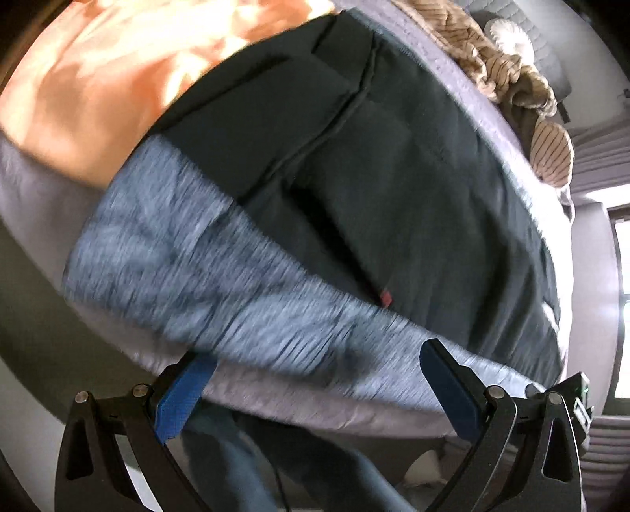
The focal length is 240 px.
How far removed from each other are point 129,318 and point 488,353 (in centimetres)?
27.8

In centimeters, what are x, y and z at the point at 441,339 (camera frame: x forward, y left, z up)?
(15.8, -9.2, -5.2)

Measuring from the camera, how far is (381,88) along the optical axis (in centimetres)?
15.7

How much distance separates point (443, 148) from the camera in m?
0.19

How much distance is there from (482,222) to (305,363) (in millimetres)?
197

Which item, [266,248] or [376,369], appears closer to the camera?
[266,248]

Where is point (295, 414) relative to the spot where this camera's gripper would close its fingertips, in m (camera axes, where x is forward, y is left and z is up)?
(0.011, 0.014, -0.062)

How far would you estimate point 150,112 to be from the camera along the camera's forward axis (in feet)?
0.24

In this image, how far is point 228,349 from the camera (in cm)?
8.0

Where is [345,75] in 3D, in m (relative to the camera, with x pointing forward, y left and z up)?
(0.142, -0.022, 0.149)

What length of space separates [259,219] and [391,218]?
0.08 meters

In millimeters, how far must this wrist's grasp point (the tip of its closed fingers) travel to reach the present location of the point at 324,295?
32

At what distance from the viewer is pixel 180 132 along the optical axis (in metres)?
0.08

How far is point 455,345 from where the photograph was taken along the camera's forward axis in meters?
0.17

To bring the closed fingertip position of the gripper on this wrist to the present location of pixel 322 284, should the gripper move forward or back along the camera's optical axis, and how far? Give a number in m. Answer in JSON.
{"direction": "back", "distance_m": 0.022}

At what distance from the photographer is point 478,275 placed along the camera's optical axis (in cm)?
17.8

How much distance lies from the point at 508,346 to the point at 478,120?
1.168 ft

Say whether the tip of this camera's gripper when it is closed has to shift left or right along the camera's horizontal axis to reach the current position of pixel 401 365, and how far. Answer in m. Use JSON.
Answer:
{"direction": "right", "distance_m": 0.052}

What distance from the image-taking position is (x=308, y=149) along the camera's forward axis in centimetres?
11.5

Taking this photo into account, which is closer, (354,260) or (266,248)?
(266,248)

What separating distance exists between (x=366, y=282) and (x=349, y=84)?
0.14m

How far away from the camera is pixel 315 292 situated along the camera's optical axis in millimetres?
107

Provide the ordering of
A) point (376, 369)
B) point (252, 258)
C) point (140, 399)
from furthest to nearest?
1. point (376, 369)
2. point (252, 258)
3. point (140, 399)

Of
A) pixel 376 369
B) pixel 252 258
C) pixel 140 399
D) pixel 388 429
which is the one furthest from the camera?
pixel 388 429

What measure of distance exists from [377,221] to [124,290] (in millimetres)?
128

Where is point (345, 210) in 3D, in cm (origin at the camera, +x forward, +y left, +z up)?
(12.4, -1.5, 3.1)

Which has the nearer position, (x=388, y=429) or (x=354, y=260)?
(x=354, y=260)
